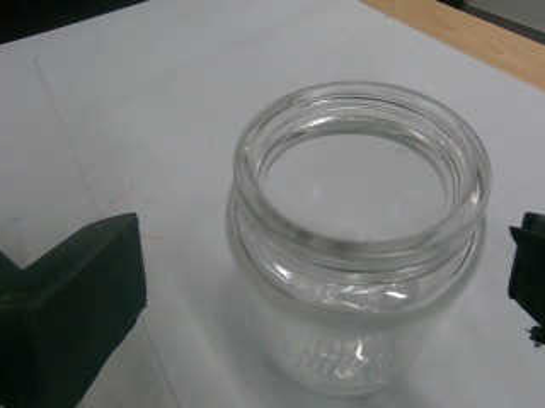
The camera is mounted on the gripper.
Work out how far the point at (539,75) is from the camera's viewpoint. 30.3 cm
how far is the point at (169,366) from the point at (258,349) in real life 3.9 cm
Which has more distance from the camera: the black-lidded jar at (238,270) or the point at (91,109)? no black-lidded jar in this image
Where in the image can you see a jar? (358,230)
